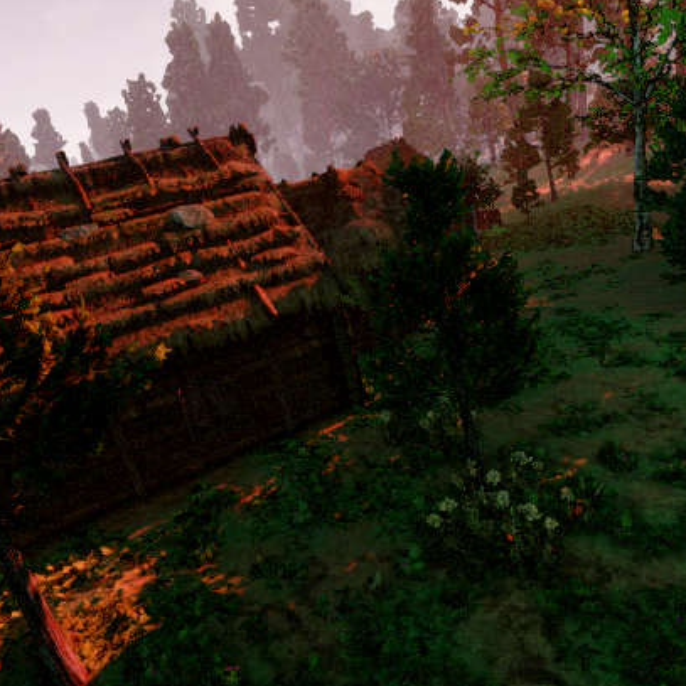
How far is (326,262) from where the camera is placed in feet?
46.5

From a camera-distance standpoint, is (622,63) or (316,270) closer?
(316,270)

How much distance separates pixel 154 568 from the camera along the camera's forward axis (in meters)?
9.58

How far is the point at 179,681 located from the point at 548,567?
5348mm

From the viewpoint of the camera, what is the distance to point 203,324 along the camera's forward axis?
12235 millimetres

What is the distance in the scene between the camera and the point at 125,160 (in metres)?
14.7

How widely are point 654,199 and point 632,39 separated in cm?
743

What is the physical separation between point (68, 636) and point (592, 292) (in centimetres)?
2076

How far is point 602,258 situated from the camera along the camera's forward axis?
993 inches

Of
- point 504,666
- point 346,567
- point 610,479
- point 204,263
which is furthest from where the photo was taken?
point 204,263

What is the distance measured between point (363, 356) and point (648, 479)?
11.4m

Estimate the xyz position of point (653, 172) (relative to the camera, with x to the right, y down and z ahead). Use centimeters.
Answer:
(1067, -581, 1954)

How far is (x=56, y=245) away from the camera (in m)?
12.7

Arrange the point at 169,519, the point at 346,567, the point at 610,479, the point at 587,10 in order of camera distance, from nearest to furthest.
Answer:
the point at 346,567, the point at 610,479, the point at 169,519, the point at 587,10

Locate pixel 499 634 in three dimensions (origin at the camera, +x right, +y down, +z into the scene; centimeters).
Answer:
(204, 384, 693)

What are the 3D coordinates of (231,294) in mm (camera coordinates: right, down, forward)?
(-2739, -1143, 13093)

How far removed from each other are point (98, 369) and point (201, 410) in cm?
633

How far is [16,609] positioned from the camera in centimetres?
931

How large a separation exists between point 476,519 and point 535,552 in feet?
3.09

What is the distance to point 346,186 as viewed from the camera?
20.1m

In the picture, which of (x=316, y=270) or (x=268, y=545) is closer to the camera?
(x=268, y=545)

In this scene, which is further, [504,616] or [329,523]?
[329,523]

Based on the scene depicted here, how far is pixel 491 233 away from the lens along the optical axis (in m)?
34.7
